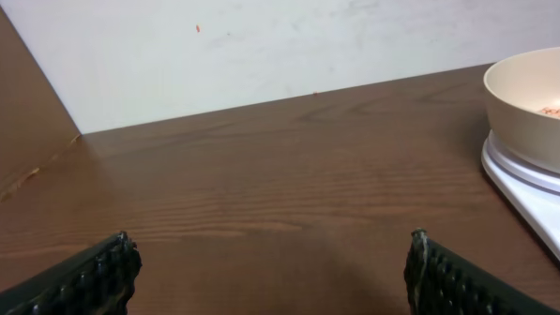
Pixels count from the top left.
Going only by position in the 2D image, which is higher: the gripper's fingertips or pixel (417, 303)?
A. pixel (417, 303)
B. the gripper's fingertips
B
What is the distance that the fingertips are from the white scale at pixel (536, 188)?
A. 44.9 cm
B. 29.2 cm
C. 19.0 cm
B
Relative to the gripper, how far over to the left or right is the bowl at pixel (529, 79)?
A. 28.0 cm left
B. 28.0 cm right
B
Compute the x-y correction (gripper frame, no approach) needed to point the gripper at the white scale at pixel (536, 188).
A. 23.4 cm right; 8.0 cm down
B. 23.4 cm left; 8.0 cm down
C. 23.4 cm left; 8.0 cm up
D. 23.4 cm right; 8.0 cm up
A
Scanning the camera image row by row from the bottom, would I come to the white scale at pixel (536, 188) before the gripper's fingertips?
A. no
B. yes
A
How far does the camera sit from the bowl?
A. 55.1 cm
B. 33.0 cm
B
